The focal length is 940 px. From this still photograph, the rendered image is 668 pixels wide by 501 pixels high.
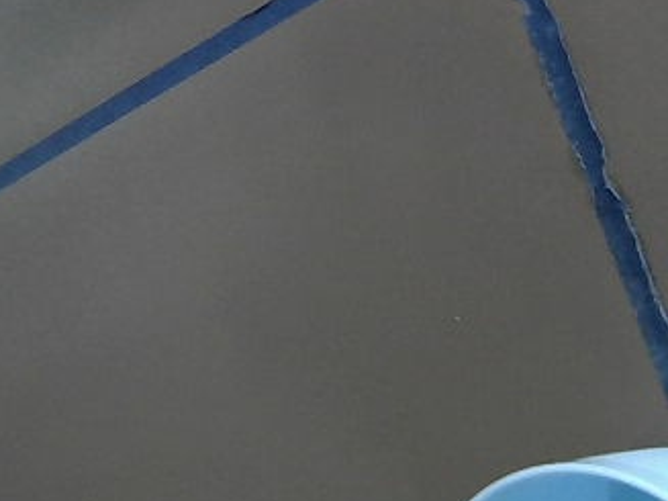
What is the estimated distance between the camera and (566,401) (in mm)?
278

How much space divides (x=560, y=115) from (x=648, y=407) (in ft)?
0.294

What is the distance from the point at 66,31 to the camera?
0.398 m

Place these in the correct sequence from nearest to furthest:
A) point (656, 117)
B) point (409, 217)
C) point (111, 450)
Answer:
point (656, 117) → point (409, 217) → point (111, 450)

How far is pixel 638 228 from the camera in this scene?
26.6cm

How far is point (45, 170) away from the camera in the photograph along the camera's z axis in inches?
15.82

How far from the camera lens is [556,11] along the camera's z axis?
281 mm

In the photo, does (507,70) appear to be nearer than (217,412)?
Yes

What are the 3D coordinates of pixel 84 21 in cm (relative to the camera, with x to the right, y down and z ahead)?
(-10.1, -9.3, 39.2)

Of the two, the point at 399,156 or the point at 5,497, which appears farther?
the point at 5,497

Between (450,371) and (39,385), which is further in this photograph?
(39,385)

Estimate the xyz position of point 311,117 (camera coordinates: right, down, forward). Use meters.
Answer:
(-0.008, -0.046, 0.330)

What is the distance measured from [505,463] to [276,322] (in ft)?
0.313

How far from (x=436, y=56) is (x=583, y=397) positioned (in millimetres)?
118

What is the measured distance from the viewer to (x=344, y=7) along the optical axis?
0.324m

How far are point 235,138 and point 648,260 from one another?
15.7 cm

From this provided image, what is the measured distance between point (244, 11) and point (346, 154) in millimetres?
71

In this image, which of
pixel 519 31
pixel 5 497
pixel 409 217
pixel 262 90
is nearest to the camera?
pixel 519 31

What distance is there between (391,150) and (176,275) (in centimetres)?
10.1

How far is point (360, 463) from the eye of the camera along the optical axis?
12.47 inches

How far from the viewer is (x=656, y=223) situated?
26.3 cm

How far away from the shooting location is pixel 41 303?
401 mm

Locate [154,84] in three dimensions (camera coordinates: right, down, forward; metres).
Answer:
(-0.069, -0.064, 0.371)
